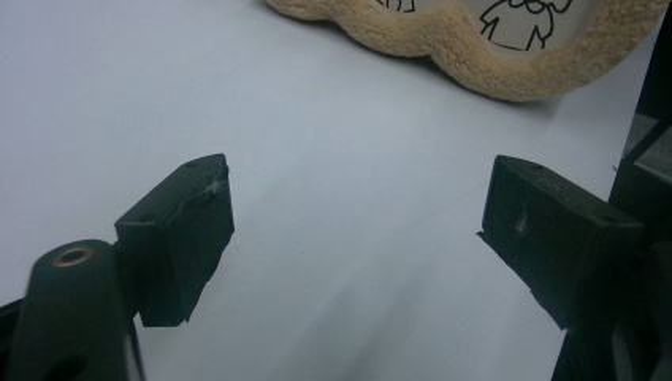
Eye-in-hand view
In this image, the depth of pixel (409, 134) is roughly 214 millimetres.
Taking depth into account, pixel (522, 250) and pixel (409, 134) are 136 millimetres apart.
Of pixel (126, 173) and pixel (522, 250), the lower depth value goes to pixel (522, 250).
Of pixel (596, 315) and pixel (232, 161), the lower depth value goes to pixel (596, 315).
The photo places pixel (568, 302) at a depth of 74 millimetres.
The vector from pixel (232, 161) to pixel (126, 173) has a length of 55 millimetres.
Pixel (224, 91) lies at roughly 230 millimetres from the camera.
